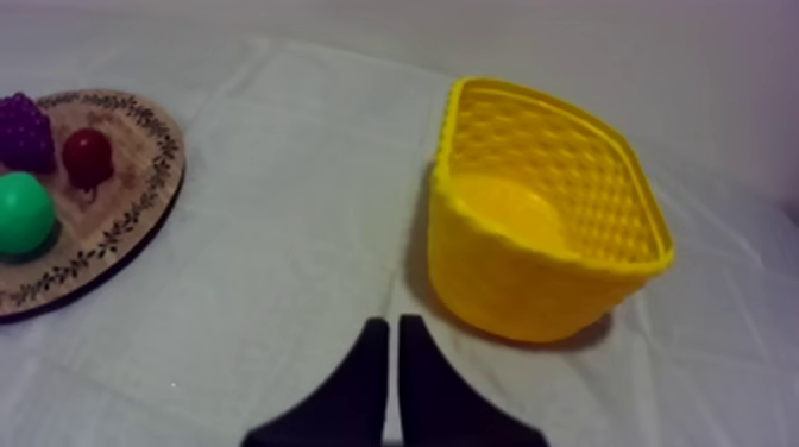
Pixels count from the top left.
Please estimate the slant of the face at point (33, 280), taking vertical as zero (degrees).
83 degrees
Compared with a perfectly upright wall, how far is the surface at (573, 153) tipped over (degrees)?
8 degrees
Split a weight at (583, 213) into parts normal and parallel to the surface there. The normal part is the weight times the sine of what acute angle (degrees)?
16 degrees
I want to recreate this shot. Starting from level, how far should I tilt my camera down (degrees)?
43 degrees
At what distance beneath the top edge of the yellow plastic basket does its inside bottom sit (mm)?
103 millimeters
